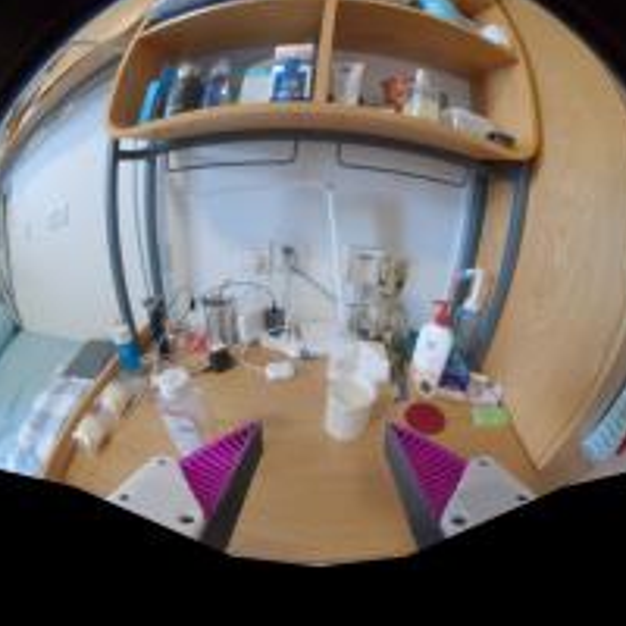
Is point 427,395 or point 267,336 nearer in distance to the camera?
point 427,395

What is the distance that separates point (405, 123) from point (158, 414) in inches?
26.16

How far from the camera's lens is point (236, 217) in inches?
25.00

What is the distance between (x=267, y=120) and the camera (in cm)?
36.7

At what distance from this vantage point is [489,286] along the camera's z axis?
1.842 feet

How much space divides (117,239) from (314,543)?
0.646 metres

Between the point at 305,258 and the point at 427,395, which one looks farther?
the point at 305,258

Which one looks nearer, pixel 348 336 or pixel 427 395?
pixel 427 395

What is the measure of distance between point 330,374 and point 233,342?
253mm

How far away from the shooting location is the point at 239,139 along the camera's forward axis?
440mm

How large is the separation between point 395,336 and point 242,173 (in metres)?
0.548

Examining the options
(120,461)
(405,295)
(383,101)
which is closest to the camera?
(120,461)

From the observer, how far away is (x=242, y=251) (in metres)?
0.670

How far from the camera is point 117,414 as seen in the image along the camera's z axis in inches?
16.00

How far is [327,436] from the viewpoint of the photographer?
43.5cm

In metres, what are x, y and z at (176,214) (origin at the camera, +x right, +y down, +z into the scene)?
(-0.361, -0.262, 0.627)

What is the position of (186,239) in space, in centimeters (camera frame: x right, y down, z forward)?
(-33.8, -19.7, 65.7)

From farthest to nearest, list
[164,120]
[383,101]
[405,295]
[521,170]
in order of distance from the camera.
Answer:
1. [405,295]
2. [383,101]
3. [521,170]
4. [164,120]

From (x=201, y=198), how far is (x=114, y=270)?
283 mm

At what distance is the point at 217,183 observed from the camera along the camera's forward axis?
594mm

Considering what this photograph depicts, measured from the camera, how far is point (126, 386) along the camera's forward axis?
1.523 feet

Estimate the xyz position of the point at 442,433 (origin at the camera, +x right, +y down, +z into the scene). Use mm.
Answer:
(241, 224, 433)

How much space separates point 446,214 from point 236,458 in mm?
717
